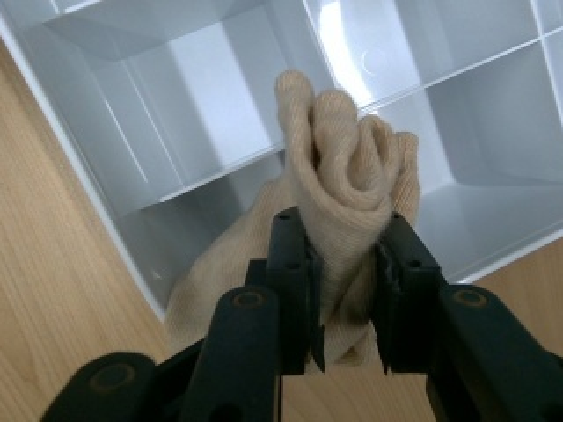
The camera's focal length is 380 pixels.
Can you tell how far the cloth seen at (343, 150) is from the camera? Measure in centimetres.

8.3

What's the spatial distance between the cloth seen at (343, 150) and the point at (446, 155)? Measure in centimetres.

13.1

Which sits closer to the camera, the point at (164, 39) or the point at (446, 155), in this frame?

point at (164, 39)

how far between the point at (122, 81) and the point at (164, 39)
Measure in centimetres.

2.6

